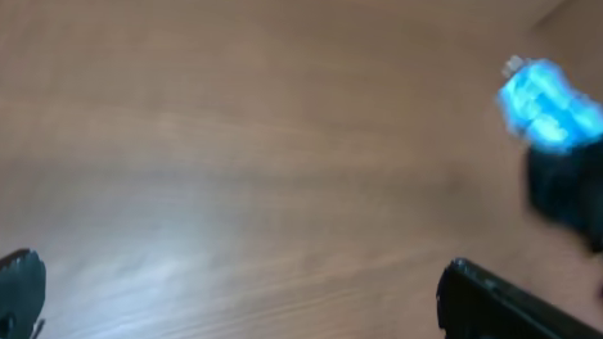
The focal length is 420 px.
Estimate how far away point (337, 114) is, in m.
0.565
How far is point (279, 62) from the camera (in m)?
0.581
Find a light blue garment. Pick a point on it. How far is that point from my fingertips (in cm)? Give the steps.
Where the fingertips would meet: at (240, 273), depth ~ 9.5 cm
Light blue garment: at (553, 116), depth ~ 77.1 cm
Forward = object depth - fingertip depth = 77.1 - 9.5 = 67.6 cm
Right of the fingertips ~ 57.7 cm
Down from the fingertips ~ -5.1 cm
Distance = sqrt(forward**2 + right**2 + down**2) = sqrt(67.6**2 + 57.7**2 + (-5.1)**2) = 89.0 cm
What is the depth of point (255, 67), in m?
0.555
